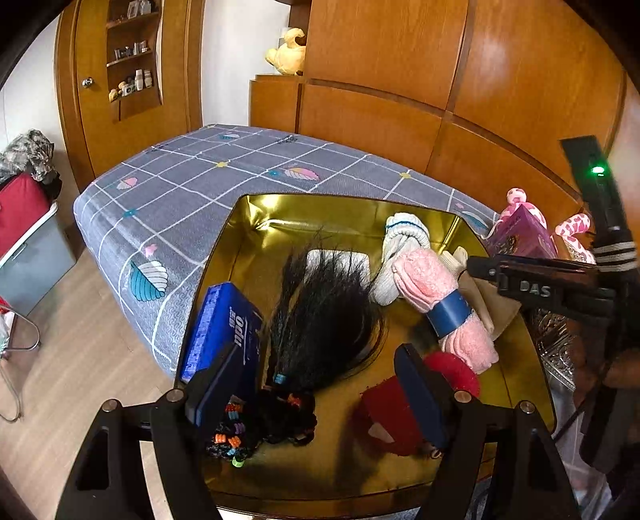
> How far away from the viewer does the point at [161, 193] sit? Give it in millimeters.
343mm
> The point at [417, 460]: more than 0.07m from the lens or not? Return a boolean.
True
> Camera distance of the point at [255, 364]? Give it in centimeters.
16.0cm
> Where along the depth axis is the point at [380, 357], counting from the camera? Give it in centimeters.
19.4cm
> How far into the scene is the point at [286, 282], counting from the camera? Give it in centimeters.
17.5cm
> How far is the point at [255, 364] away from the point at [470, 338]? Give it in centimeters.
16.5cm
